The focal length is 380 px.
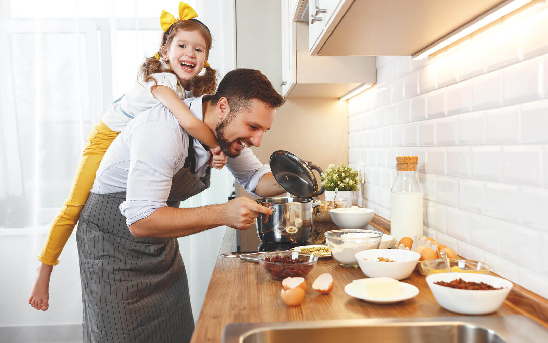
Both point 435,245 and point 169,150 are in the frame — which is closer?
point 435,245

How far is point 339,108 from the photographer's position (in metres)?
2.47

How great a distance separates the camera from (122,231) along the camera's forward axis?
1.38 m

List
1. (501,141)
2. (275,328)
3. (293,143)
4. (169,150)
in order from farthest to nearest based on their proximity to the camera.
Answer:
(293,143)
(169,150)
(501,141)
(275,328)

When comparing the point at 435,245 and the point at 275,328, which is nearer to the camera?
the point at 275,328

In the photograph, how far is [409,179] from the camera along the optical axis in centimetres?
131

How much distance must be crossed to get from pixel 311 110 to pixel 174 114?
1267 mm

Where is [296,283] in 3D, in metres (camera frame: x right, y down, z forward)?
(0.05, 0.25, 0.84)

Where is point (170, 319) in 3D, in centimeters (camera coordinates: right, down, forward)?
(-40, 57, 149)

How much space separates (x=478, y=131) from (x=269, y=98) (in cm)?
68

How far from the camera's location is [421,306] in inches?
31.9

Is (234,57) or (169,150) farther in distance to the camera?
(234,57)

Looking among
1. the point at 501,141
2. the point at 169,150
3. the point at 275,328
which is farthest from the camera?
the point at 169,150

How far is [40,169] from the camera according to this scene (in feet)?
8.68

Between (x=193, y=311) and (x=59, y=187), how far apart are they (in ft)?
4.22

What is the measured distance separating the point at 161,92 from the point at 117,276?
0.71m

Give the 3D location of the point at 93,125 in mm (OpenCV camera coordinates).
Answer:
(-1245, -314, 2639)

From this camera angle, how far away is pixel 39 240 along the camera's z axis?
2654mm

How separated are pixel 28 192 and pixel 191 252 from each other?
1195mm

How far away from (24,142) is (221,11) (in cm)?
164

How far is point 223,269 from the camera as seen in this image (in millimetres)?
1114

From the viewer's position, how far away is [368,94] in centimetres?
201

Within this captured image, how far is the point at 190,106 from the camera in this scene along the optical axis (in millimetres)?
1490
